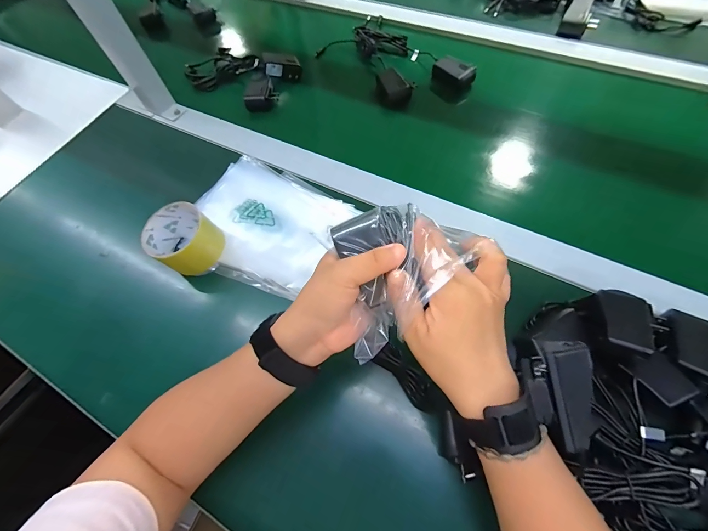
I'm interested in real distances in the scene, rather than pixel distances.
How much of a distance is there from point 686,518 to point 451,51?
82.7 centimetres

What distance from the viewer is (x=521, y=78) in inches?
28.92

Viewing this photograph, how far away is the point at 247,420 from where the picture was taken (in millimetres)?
287

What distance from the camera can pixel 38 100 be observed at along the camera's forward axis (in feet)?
2.061

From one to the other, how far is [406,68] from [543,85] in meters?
0.322

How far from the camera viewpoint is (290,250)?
43.4cm

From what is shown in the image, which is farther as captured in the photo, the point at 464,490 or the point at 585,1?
the point at 585,1

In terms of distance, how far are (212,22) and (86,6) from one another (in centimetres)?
37.1

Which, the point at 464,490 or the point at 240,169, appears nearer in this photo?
the point at 464,490

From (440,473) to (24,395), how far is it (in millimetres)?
623

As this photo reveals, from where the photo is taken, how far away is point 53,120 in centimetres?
67.5

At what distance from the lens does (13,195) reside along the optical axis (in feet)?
1.801

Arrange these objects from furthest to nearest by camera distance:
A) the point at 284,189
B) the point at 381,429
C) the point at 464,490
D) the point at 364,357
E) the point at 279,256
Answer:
the point at 284,189, the point at 279,256, the point at 381,429, the point at 464,490, the point at 364,357

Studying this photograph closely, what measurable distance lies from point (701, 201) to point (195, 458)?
87.6 centimetres

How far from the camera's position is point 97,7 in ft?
1.541

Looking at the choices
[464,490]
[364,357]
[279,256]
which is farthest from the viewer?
[279,256]

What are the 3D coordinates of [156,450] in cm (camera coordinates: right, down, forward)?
(-16.5, 15.4, 27.0)

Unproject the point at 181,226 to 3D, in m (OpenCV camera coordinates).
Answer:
(-0.244, -0.055, 0.456)

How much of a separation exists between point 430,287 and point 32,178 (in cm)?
71.8

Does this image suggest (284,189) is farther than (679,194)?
No

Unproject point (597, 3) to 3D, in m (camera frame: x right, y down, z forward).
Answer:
(0.493, -0.530, 0.654)

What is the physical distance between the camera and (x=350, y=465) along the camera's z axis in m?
0.360

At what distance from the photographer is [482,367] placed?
22.5 centimetres
